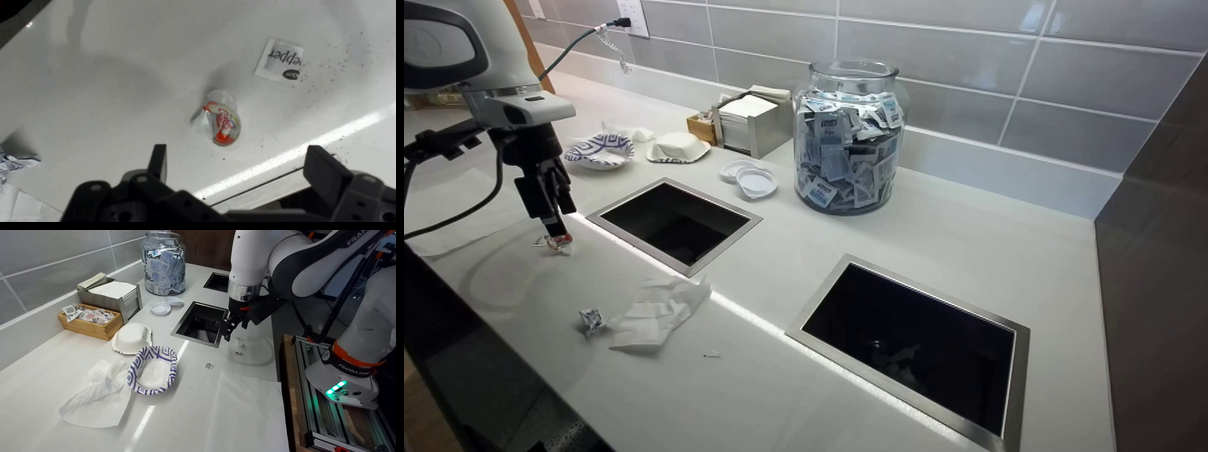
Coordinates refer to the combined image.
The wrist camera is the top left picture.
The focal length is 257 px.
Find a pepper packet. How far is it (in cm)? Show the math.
Pixel: (280, 60)
Opposite edges: (261, 55), (300, 69)
Size in the image = sqrt((300 - 261)^2 + (69 - 55)^2) = 41 px
Real size: about 2.8 cm
Distance = focal length * real size / size in the image = 257 * 2.8 / 41 = 17.6 cm
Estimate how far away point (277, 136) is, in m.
0.194
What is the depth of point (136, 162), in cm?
22.4
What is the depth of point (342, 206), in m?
0.090
